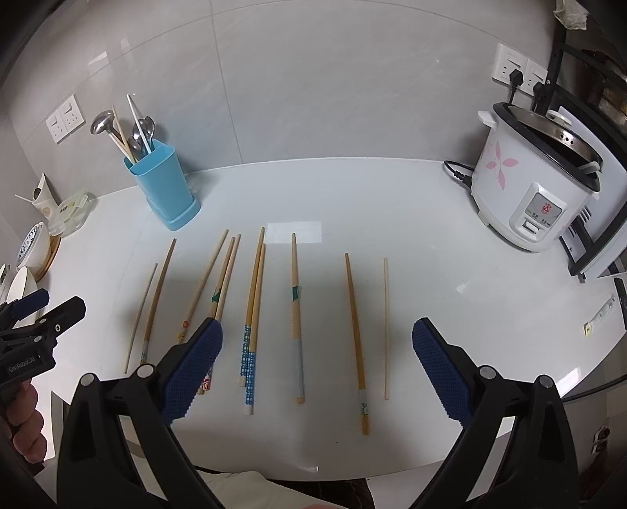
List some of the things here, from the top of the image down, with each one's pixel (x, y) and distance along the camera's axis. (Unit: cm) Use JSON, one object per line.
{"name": "metal spoon", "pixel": [137, 149], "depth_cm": 35.1}
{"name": "blue plastic utensil holder", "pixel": [159, 174], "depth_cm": 30.3}
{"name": "wooden chopstick", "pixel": [219, 296], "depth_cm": 31.1}
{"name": "wooden chopstick", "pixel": [251, 356], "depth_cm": 26.5}
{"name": "wooden chopstick", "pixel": [299, 397], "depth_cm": 23.9}

